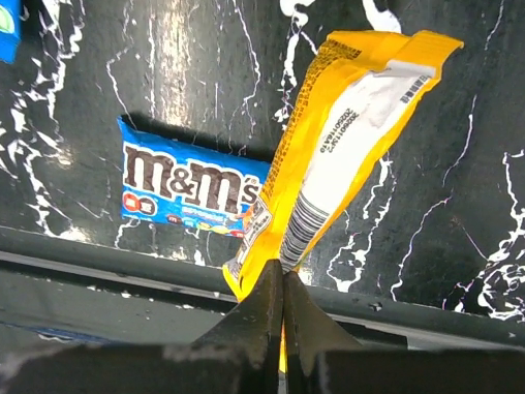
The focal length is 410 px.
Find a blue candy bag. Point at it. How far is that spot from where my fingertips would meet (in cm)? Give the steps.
Where the fingertips would meet: at (282, 276), depth ≈ 14.9 cm
Blue candy bag: at (187, 185), depth ≈ 23.7 cm
Forward = object depth − fingertip depth = 23.7 − 14.9 = 8.8 cm
Right of the fingertips ≈ -5.6 cm
Down from the fingertips ≈ -4.2 cm
Straight-line distance = √(forward² + right² + down²) = √(8.8² + (-5.6)² + (-4.2)²) = 11.2 cm
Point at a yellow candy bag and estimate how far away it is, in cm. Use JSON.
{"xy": [367, 82], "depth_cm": 12.5}
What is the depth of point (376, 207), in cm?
25.4
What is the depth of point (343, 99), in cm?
12.7
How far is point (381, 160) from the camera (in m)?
0.238
